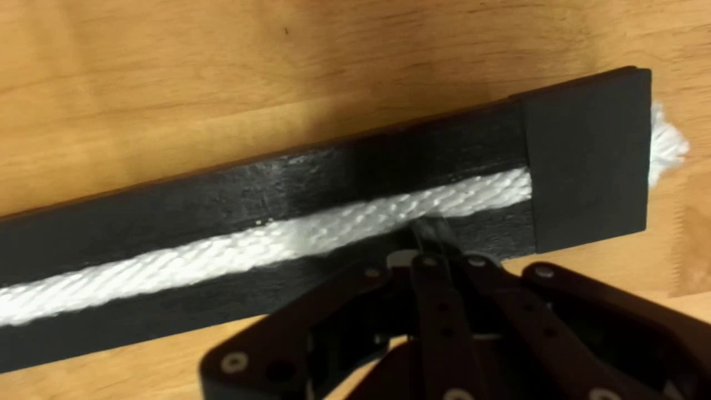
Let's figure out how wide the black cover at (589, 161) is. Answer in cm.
Somewhere near 5.0 centimeters.
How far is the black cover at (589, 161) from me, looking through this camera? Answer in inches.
About 6.5 inches.
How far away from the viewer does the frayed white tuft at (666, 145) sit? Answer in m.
The camera is 0.170 meters from the frayed white tuft at (666, 145).
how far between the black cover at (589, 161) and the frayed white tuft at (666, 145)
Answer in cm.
I'd say 3.6 centimeters.
